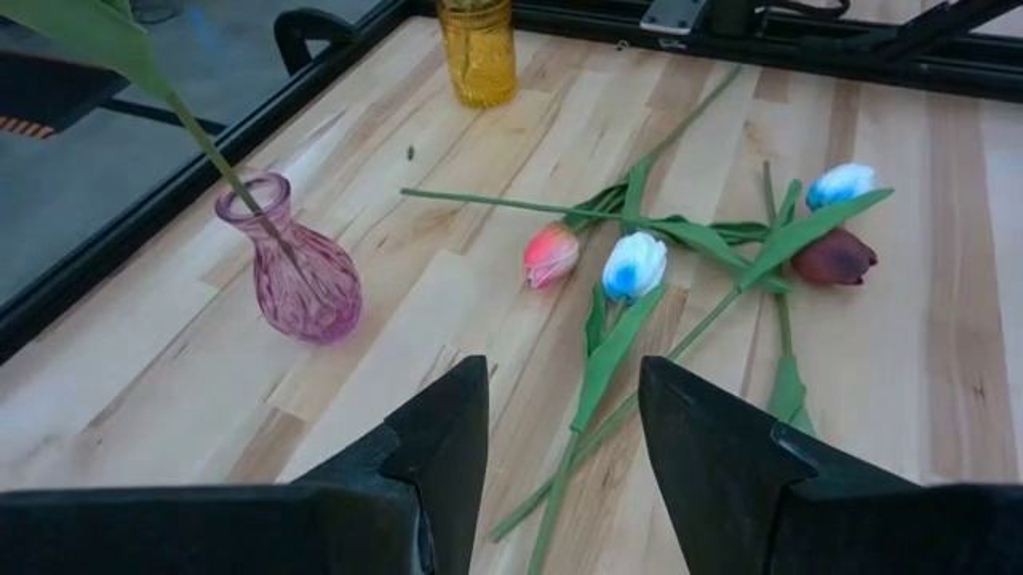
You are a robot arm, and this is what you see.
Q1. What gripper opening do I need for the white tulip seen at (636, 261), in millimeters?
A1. Maybe 38mm.

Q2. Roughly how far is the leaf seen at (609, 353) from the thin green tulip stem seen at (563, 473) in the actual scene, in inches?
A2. They're about 2.8in apart.

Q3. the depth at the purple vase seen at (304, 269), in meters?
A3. The purple vase seen at (304, 269) sits about 0.292m away.

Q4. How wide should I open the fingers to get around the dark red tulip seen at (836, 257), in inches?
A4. Around 1.6in, I'd say.

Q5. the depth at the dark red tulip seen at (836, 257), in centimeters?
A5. I'd say 31.3cm.

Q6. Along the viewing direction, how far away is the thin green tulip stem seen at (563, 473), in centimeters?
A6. Approximately 27.4cm.

